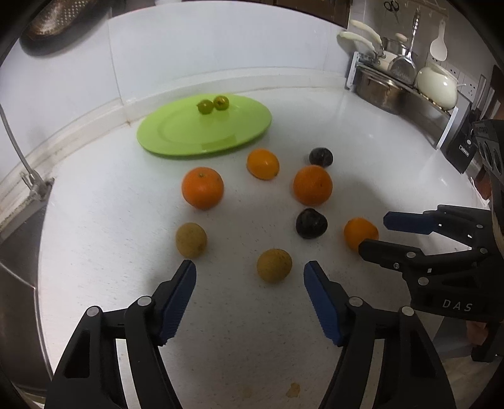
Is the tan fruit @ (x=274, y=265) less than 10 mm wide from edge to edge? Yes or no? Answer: no
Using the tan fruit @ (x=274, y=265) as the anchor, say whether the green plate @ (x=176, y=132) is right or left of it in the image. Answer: left
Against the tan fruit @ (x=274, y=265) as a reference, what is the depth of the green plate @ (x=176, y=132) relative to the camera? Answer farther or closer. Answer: farther
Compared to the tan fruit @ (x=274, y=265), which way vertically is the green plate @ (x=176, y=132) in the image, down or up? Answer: up
